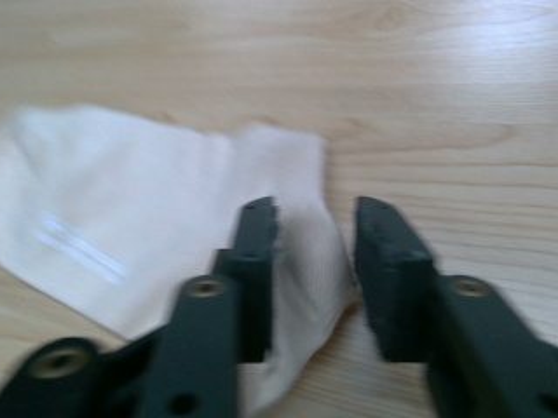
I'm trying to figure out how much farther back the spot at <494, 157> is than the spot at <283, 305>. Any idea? The gap is 2.5 centimetres.
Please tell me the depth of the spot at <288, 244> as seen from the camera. That's 10.1 centimetres.
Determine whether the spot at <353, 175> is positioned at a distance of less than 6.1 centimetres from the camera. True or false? false
